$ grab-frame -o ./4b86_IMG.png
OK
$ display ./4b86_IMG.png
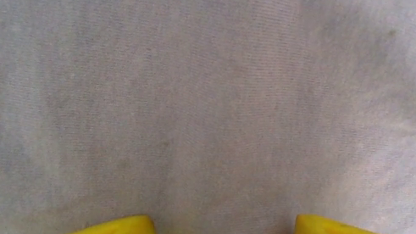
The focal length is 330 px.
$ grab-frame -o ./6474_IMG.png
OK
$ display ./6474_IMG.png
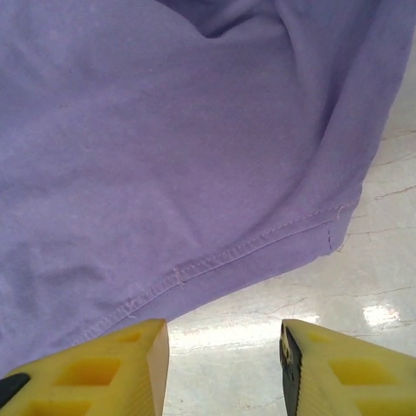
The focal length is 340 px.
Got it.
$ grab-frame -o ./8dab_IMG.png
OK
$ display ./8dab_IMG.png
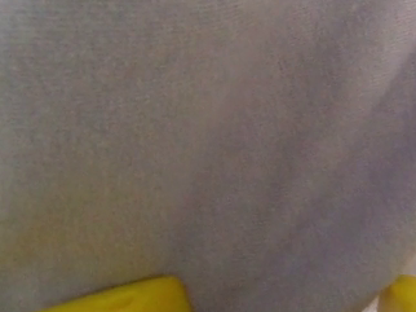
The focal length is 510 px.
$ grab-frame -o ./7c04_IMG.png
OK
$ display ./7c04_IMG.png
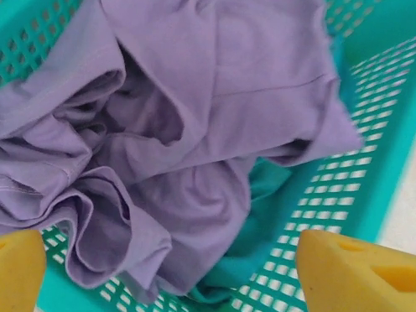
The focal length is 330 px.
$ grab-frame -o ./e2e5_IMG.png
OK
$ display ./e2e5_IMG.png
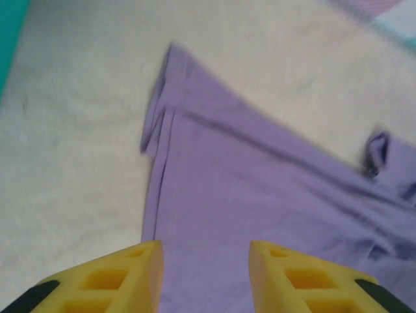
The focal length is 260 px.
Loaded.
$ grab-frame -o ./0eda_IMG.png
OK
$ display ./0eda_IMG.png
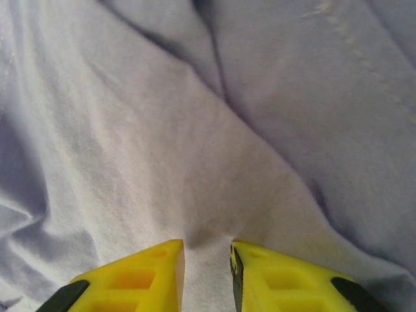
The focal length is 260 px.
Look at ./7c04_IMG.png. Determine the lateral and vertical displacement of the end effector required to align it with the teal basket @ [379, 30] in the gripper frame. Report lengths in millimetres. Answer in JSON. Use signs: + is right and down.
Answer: {"right_mm": 191, "down_mm": -19}
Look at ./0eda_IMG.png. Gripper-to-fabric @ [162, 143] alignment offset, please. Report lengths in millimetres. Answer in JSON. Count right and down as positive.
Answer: {"right_mm": -16, "down_mm": -37}
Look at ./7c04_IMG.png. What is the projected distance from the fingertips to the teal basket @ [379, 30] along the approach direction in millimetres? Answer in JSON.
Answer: {"result_mm": 233}
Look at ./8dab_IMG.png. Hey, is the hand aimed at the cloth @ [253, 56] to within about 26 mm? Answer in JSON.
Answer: {"result": false}
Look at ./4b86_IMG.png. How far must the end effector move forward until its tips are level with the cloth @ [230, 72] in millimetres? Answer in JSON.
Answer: {"result_mm": 7}
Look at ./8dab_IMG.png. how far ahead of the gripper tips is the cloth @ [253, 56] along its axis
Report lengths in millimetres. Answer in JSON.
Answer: {"result_mm": 11}
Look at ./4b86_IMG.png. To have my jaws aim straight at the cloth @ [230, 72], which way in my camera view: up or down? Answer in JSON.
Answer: {"result": "up"}
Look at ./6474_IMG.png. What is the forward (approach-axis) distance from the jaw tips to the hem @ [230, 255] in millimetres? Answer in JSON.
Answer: {"result_mm": 85}
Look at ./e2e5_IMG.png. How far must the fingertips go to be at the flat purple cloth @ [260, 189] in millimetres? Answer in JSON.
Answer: {"result_mm": 235}
